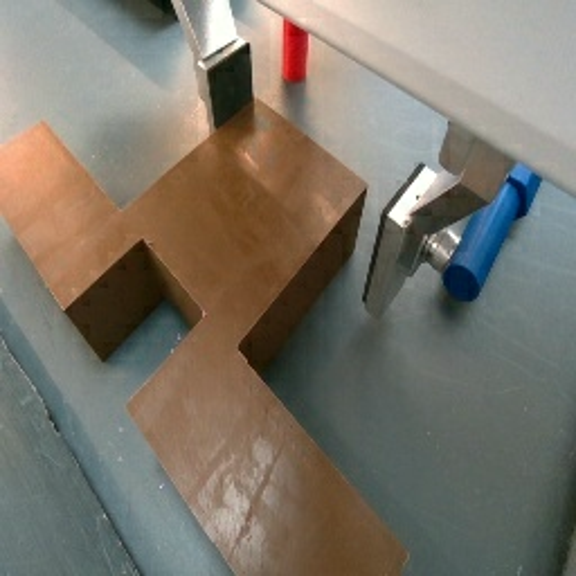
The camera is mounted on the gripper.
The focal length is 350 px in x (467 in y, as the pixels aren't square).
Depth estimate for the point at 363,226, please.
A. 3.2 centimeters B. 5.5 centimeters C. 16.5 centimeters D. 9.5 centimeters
C.
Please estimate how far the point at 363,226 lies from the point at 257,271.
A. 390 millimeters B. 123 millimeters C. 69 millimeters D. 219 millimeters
C.
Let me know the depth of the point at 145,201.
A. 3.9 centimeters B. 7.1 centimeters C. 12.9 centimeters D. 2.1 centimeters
C.
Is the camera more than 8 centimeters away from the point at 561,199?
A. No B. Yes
B.
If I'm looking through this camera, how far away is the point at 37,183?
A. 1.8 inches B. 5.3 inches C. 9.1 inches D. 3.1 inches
B.
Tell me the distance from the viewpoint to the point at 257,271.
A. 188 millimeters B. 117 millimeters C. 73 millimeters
B.
